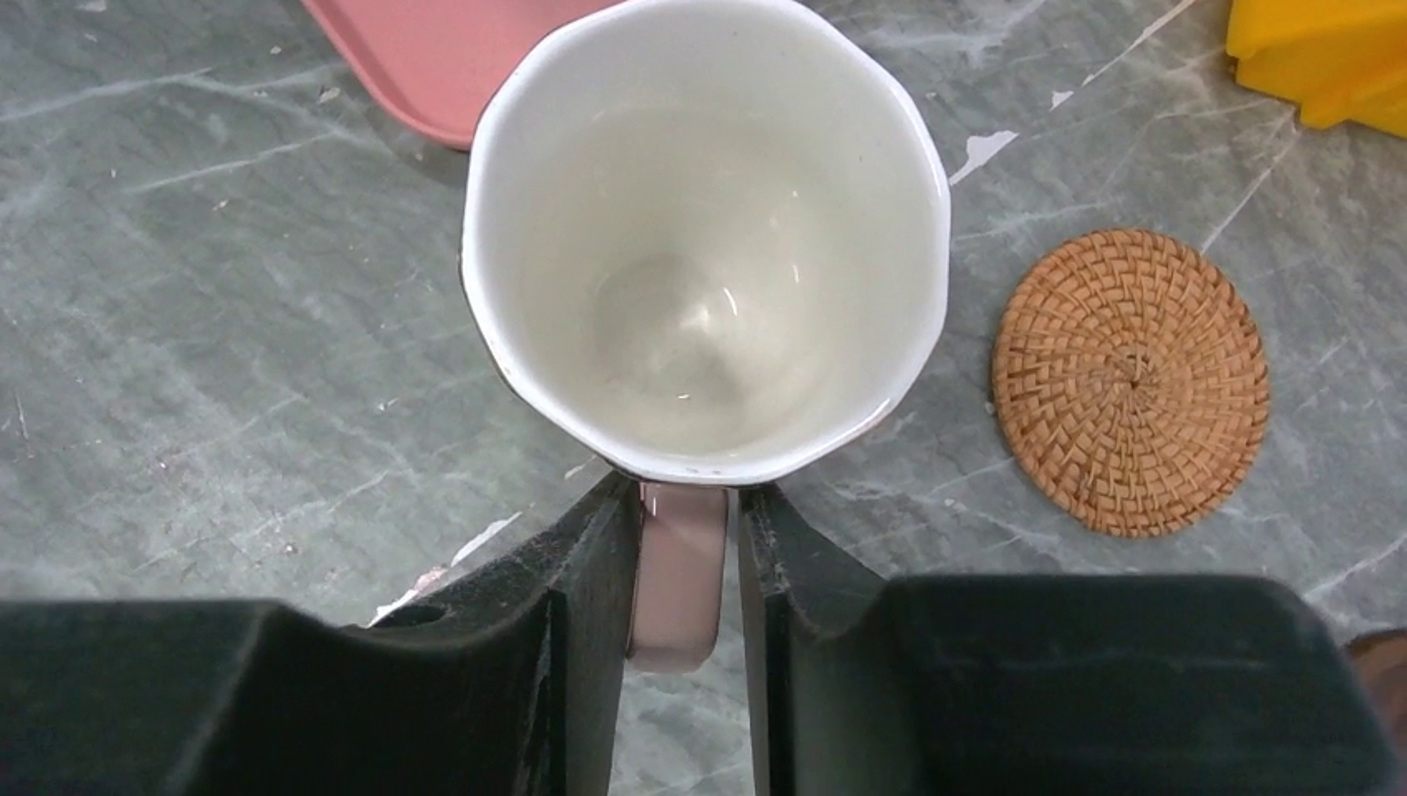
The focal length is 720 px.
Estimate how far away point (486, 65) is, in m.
0.222
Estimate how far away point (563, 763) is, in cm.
8.0
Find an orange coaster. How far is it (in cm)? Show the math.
Position in the image: (1130, 377)
Opposite edges: (1027, 277), (1235, 484)
Apparent size = sqrt((1235 - 1027)**2 + (484 - 277)**2) = 293 px
True size ~ 10.5 cm
Distance = focal length * true size / apparent size = 720 * 10.5 / 293 = 25.8 cm
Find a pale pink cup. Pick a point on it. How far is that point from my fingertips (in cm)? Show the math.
Where the fingertips would meet: pixel (688, 485), depth ~ 14.9 cm
Pale pink cup: pixel (705, 206), depth ~ 15.8 cm
Forward = object depth - fingertip depth = 15.8 - 14.9 = 0.9 cm
Right of the fingertips ~ 0.3 cm
Down from the fingertips ~ -6.0 cm
Distance = sqrt(forward**2 + right**2 + down**2) = sqrt(0.9**2 + 0.3**2 + (-6.0)**2) = 6.1 cm
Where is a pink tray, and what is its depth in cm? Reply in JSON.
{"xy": [432, 50], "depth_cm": 22.0}
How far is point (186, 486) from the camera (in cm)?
20.1
